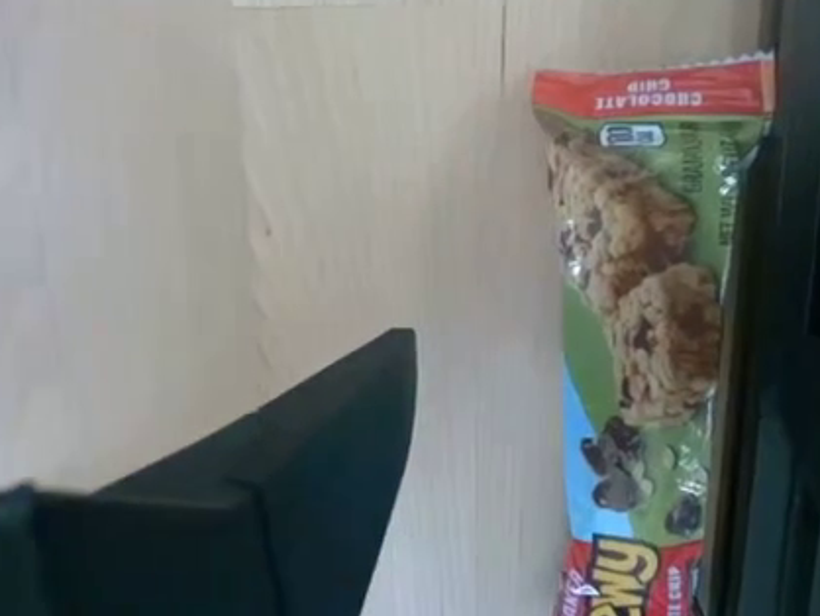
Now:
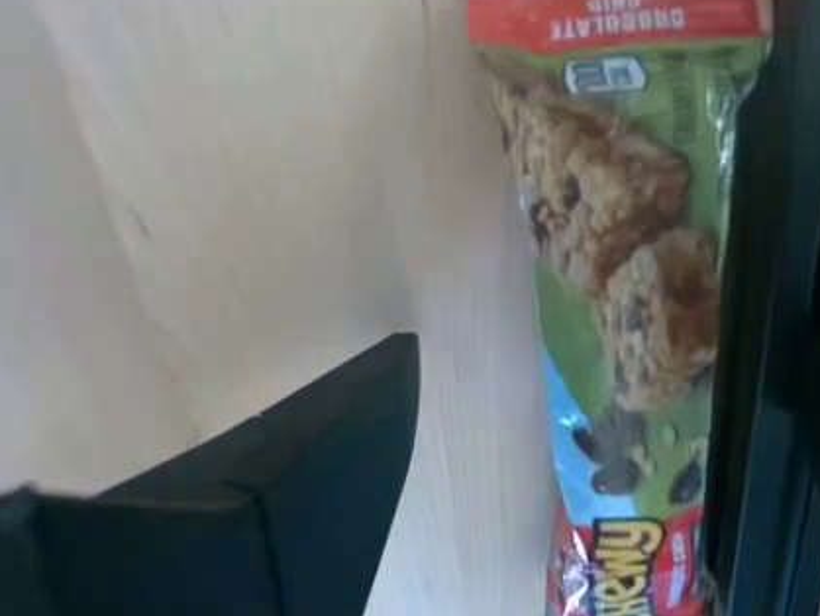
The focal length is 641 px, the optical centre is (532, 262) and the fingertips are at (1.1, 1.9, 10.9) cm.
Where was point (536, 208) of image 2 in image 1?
[566, 234]
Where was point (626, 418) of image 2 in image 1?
[628, 432]
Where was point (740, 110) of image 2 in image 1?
[745, 172]
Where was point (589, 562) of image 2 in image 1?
[587, 583]
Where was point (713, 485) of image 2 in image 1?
[720, 531]
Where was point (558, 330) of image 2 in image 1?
[576, 345]
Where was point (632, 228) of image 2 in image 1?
[643, 258]
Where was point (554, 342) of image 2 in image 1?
[572, 356]
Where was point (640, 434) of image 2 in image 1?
[641, 451]
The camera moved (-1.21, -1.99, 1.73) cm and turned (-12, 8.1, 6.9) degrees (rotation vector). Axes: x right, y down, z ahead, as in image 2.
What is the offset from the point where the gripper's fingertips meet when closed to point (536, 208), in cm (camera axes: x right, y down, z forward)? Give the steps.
In image 1: (566, 234)
Lens distortion: small
Without the rotation = (566, 234) rotated by (12, -8.1, -6.9) degrees = (463, 98)
Shift in y = 98 − 208 = -110 px
Pixels from centre = 98 − 262 = -164 px
Depth = (focal length × move down − pixels from centre × move ahead) / shift = (641 × (-1.99) − (-164) × 1.73) / (-110) = (-1275.59 − (-283.72)) / (-110) = -991.87 / (-110) = 9.0 cm
Right of the camera = (x − centre x) × depth / focal length = (536 − 532) × 9.0 / 641 = 0.1 cm
Down from the camera = (y − centre y) × depth / focal length = (208 − 262) × 9.0 / 641 = -0.8 cm
Offset = (right, down, depth) − fingertips = (0.1, -0.8, 9.0) − (1.1, 1.9, 10.9) = (-1.0, -2.7, -1.9) cm
Would closing now pinch that exact spot? no
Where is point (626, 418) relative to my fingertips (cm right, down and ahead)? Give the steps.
In image 1: (628, 432)
Lens distortion: small
Without the rotation = (628, 432) rotated by (12, -8.1, -6.9) degrees = (546, 286)
Shift in y = 286 − 418 = -132 px
Pixels from centre = 286 − 262 = 24 px
Depth = (focal length × move down − pixels from centre × move ahead) / shift = (641 × (-1.99) − 24 × 1.73) / (-132) = (-1275.59 − 41.52) / (-132) = -1317.11 / (-132) = 10.0 cm
Right of the camera = (x − centre x) × depth / focal length = (626 − 532) × 10.0 / 641 = 1.5 cm
Down from the camera = (y − centre y) × depth / focal length = (418 − 262) × 10.0 / 641 = 2.4 cm
Offset = (right, down, depth) − fingertips = (1.5, 2.4, 10.0) − (1.1, 1.9, 10.9) = (0.4, 0.5, -0.9) cm
Would closing now pinch that exact spot? yes
